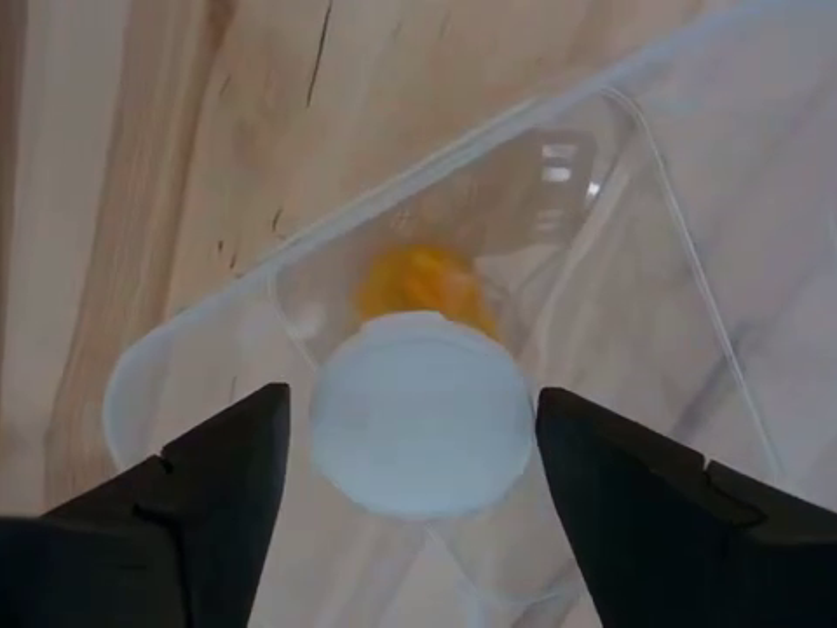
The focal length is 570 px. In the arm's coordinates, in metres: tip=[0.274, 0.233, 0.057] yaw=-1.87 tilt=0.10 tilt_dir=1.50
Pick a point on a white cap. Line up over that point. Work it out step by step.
White cap: pixel (421, 419)
Spot straight below the gripper: (426, 418)
Error right in the picture: about -0.001 m
Error up in the picture: about 0.006 m
Picture right, in the arm's axes = (cos(yaw), sin(yaw)) = (cos(-1.87), sin(-1.87)) = (-0.295, -0.956)
Picture up, in the arm's axes = (-sin(yaw), cos(yaw)) = (0.956, -0.295)
Move = error right * picture right + error up * picture up = -0.001 * (-0.295, -0.956) + 0.006 * (0.956, -0.295) = (0.006, -0.001) m
Target = tip + move = (0.274, 0.233) + (0.006, -0.001) = (0.280, 0.232) m
Distance to move = sqrt(0.006^2 + (-0.001)^2) = 0.006 m
Lined up to begin with (within 0.02 m)? 0.006 < 0.02, so yes
